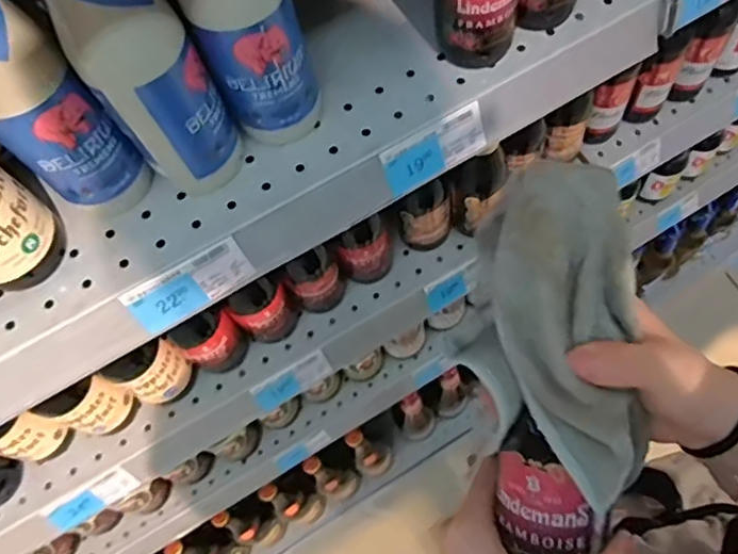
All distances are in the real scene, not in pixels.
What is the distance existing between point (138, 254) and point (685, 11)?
1.421 ft

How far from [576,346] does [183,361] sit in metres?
0.432

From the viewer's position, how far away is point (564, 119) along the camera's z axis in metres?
0.621

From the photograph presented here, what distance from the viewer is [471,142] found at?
1.535 ft

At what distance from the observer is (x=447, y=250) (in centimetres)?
66.7

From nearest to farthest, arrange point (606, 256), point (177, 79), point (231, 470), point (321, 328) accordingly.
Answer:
point (606, 256)
point (177, 79)
point (321, 328)
point (231, 470)

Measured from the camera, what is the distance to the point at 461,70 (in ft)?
1.480

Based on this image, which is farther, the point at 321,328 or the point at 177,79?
the point at 321,328

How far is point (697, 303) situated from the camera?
1451mm

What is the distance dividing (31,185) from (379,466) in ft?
2.721

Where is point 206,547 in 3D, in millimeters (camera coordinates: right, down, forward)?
(-252, 420, 1026)

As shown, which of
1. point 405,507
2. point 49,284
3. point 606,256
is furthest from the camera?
point 405,507

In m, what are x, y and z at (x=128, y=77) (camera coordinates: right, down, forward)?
(-0.124, -0.104, 0.345)

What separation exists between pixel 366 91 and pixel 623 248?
0.244 m

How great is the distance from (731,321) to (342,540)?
3.315 feet

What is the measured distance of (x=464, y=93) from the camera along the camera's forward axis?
44.6 centimetres

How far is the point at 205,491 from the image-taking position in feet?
3.004

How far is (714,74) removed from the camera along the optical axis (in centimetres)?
70.3

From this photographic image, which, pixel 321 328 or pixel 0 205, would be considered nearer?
pixel 0 205

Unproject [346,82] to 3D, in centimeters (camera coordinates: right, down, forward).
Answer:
(-1.5, -13.7, 45.9)

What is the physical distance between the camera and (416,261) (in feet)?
2.205

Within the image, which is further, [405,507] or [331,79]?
[405,507]

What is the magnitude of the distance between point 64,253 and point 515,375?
0.307 m
